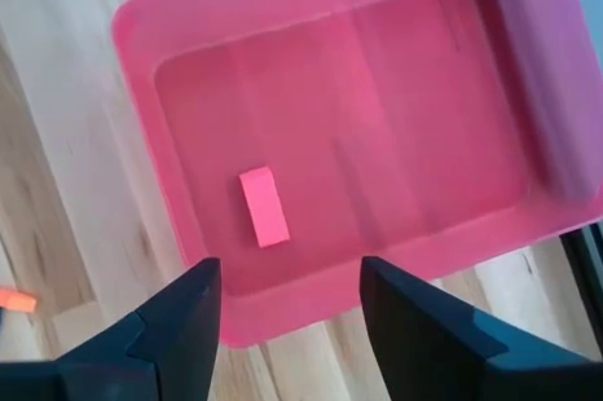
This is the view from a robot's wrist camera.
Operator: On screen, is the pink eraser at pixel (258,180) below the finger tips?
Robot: no
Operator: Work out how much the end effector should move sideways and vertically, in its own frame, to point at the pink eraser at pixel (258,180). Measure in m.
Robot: left: 0.010 meters; down: 0.027 meters
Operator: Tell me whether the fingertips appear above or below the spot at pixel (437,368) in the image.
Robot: above
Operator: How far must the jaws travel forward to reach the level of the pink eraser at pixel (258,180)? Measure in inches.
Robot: 6.6 inches
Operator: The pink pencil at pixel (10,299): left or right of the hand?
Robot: left
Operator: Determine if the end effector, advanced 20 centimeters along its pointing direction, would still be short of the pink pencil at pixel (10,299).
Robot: no
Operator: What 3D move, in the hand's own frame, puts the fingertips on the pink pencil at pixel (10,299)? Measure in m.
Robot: left: 0.164 meters; down: 0.092 meters; forward: 0.125 meters
